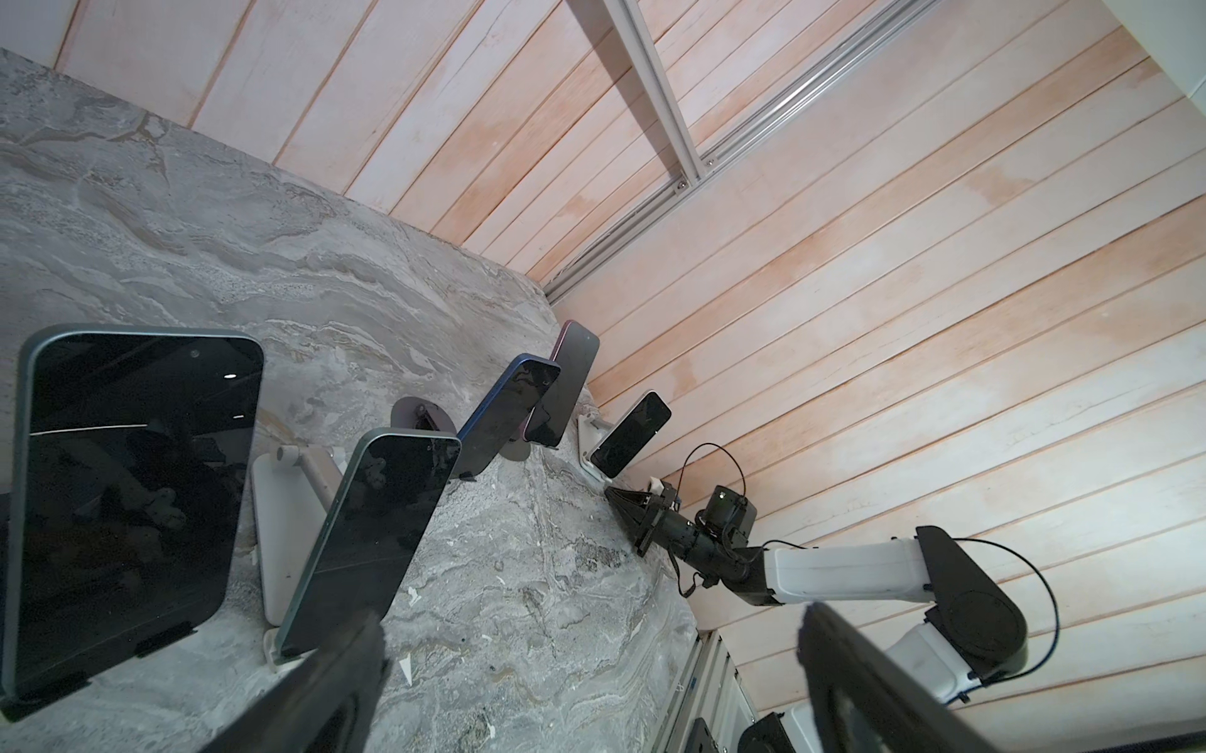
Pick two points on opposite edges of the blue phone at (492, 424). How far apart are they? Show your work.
Actual size: about 14.4 cm
Opposite edges: (454, 475), (542, 358)
Apparent size = sqrt((542 - 454)^2 + (475 - 358)^2) = 146 px
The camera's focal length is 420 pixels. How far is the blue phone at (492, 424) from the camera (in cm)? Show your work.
Depth = focal length * actual size / apparent size = 420 * 14.4 / 146 = 41.4 cm
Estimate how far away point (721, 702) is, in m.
0.683
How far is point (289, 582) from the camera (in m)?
0.276
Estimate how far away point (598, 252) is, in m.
0.890
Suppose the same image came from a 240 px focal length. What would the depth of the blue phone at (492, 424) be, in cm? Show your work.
Depth = focal length * actual size / apparent size = 240 * 14.4 / 146 = 23.7 cm
